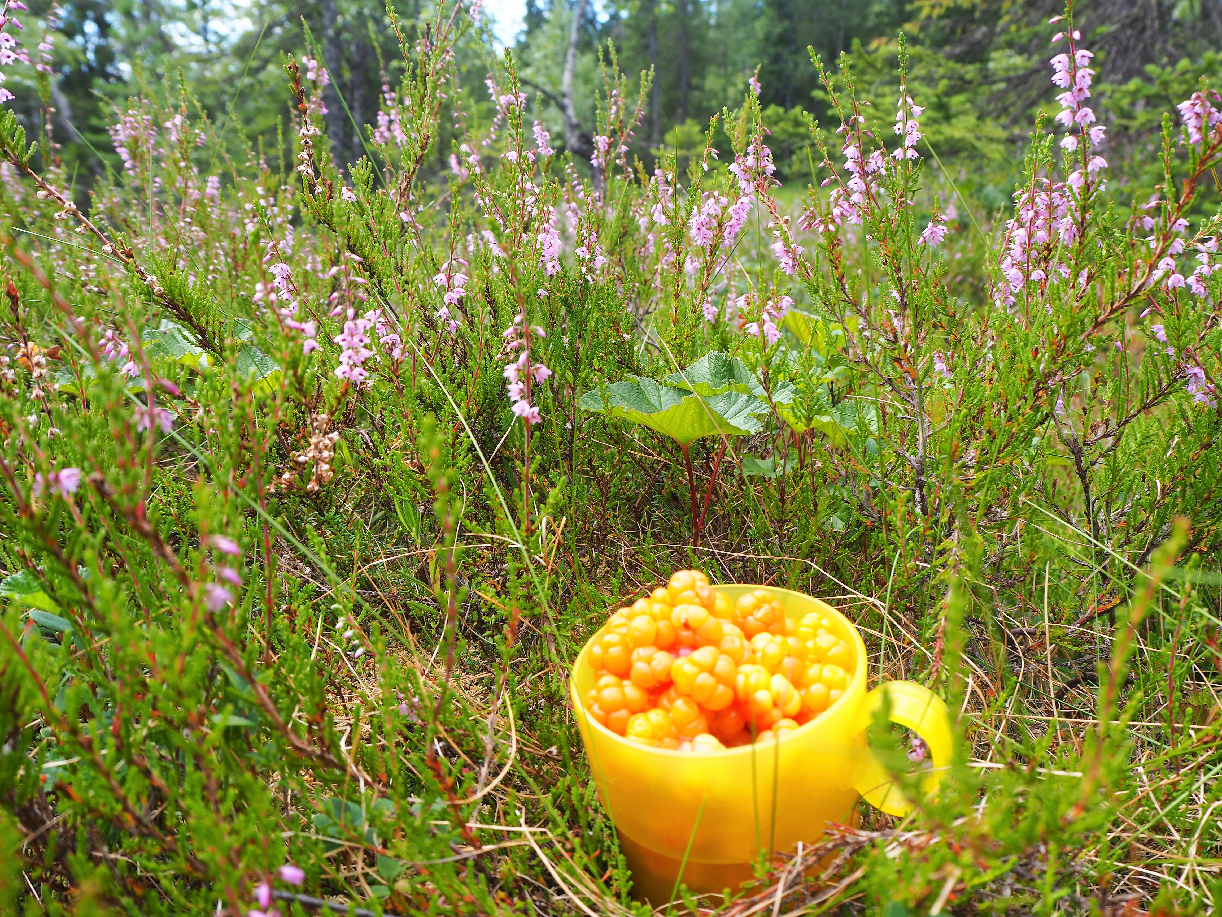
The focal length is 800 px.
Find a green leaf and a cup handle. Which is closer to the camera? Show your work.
Green leaf: at (676, 409), depth ≈ 33.2 cm
Cup handle: at (917, 720), depth ≈ 21.8 cm
Compare the depths: 21.8 < 33.2
Closer: cup handle
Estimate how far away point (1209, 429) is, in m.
0.31
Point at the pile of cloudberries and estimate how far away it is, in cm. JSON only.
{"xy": [714, 668], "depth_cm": 22.5}
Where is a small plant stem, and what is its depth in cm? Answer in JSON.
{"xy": [692, 494], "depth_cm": 35.6}
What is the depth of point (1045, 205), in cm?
34.9
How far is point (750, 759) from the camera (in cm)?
21.1
